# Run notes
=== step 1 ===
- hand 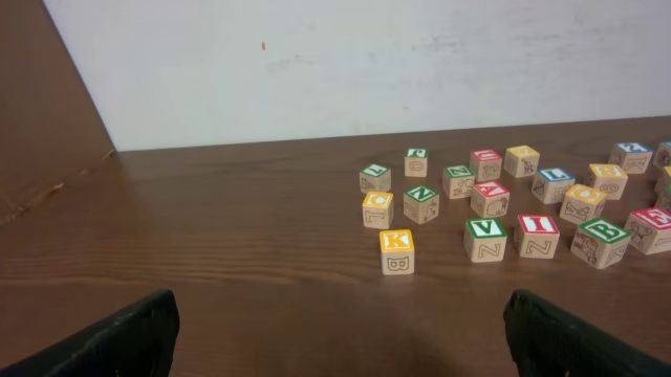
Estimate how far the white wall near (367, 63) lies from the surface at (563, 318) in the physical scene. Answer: Roughly 535 mm
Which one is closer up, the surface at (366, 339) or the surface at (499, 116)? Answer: The surface at (366, 339)
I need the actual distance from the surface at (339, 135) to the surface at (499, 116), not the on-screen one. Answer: Roughly 280 mm
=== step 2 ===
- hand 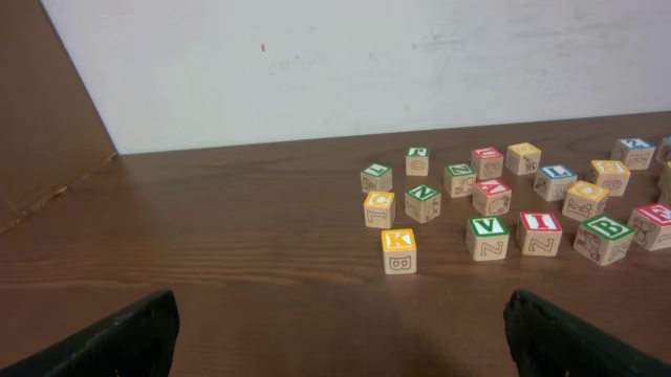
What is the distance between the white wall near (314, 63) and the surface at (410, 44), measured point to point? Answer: Roughly 157 mm
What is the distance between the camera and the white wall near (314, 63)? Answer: Roughly 562 mm
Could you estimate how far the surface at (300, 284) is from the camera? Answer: Roughly 327 mm
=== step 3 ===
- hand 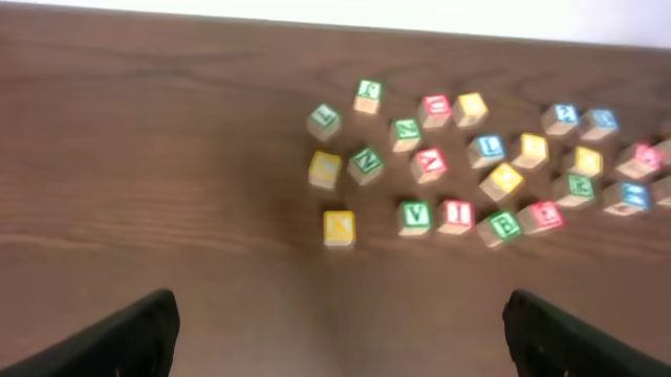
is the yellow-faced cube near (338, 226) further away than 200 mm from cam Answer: Yes
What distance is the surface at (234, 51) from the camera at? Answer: Roughly 484 mm
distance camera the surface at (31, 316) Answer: Roughly 332 mm
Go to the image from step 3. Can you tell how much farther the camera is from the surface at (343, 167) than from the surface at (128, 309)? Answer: Roughly 346 mm
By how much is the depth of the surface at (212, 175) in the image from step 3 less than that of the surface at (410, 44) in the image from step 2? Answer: 128 mm
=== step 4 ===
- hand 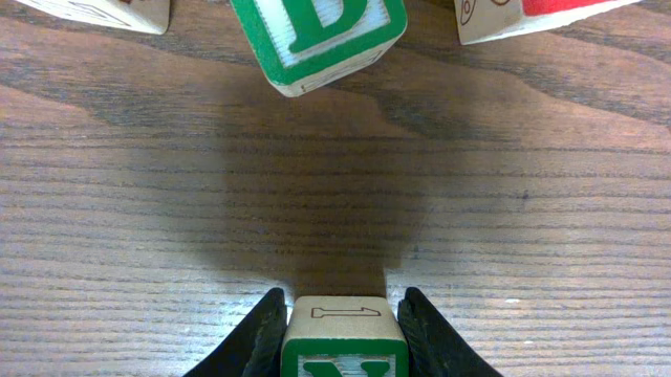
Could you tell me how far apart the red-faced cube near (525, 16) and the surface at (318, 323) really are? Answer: Roughly 82 mm
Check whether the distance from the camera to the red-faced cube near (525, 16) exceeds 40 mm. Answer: Yes
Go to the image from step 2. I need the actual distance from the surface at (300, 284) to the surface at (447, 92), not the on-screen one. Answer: Roughly 412 mm
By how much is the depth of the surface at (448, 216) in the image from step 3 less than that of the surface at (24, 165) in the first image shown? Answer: 140 mm
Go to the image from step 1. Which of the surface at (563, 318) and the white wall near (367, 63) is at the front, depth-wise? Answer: The surface at (563, 318)
